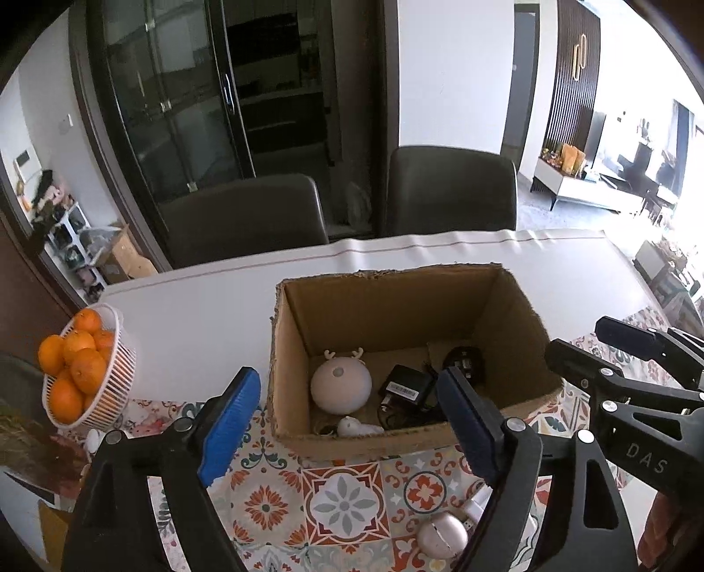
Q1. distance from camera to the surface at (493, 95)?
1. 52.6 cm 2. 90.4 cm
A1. 2

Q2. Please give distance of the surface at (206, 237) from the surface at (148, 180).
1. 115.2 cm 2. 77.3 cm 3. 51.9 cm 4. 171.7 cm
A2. 1

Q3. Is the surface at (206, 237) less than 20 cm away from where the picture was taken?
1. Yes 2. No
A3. 2

